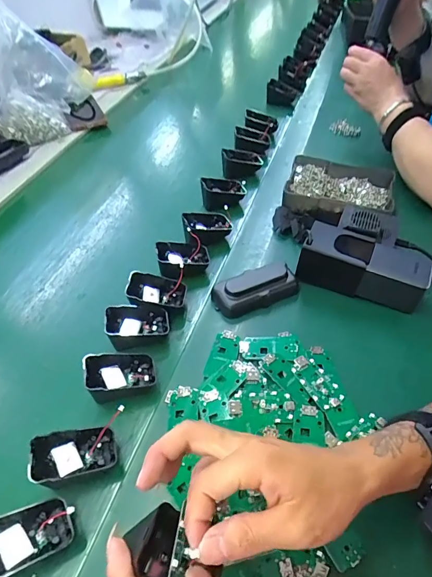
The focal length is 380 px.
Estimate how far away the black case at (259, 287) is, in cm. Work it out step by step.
Opposite edges: (214, 304), (294, 275)
True span ≈ 10.7 cm
Span in pixels = √((294 − 214)² + (304 − 275)²) = 85 px
Depth = focal length × true span ÷ span in pixels = 380 × 10.7 ÷ 85 = 47.8 cm
